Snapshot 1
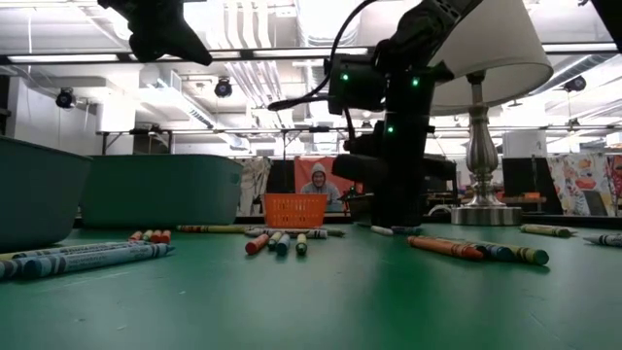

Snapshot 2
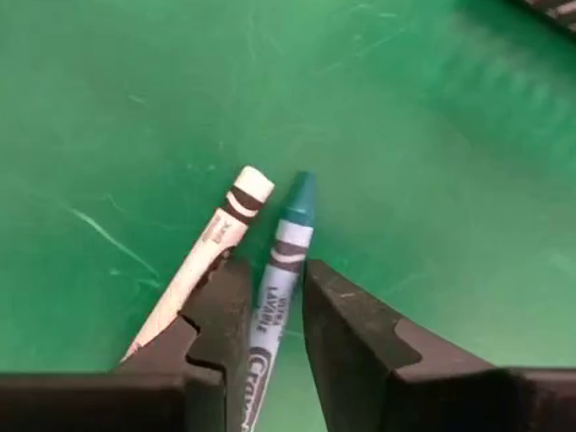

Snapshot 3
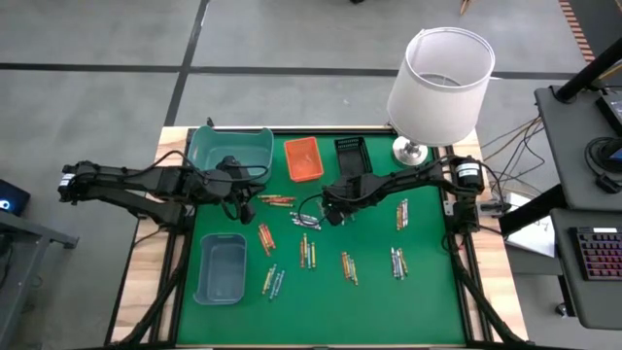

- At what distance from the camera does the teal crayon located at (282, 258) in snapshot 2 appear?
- I'd say 108 millimeters.
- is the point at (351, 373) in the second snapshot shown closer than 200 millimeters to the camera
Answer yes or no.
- yes
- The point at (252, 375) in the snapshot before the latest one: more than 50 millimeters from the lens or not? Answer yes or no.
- yes
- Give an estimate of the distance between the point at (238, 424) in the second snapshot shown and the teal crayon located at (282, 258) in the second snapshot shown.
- Looks like 41 millimeters.
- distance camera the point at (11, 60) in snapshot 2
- Roughly 99 millimeters from the viewpoint.
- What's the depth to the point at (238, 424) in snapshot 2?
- It's about 79 millimeters away.
